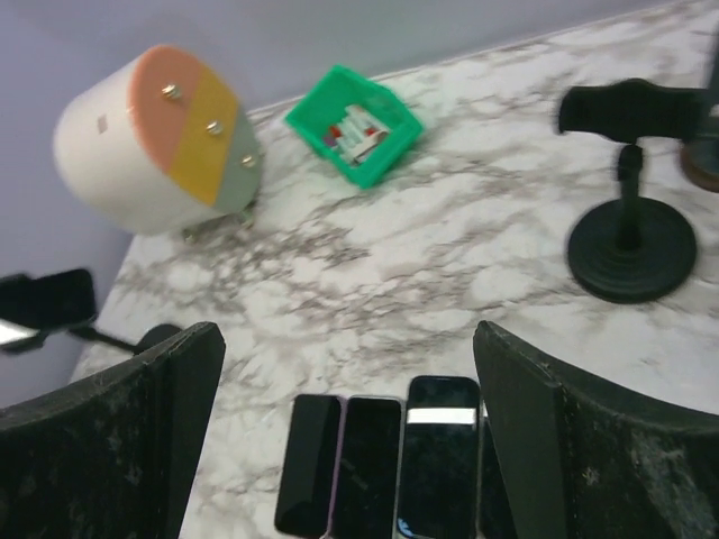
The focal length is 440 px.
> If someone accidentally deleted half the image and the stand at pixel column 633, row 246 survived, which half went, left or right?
left
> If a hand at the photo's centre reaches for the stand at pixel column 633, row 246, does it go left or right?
right
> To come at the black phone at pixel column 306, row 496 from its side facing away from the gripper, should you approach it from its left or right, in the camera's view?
left
